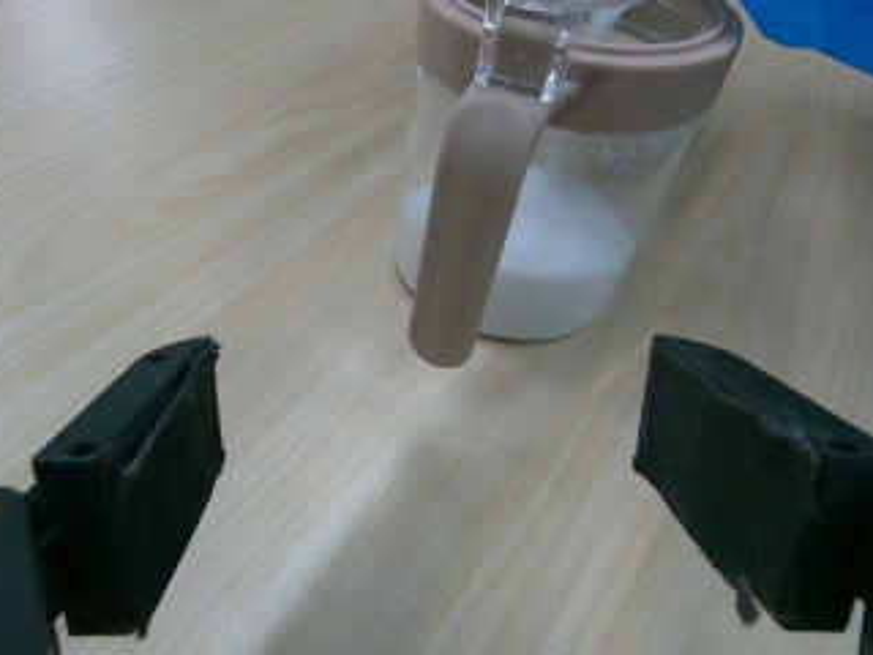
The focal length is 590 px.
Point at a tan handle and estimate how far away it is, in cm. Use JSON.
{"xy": [497, 118], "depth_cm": 11.4}
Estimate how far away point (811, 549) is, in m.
0.065
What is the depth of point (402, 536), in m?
0.147
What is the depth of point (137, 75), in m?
0.296
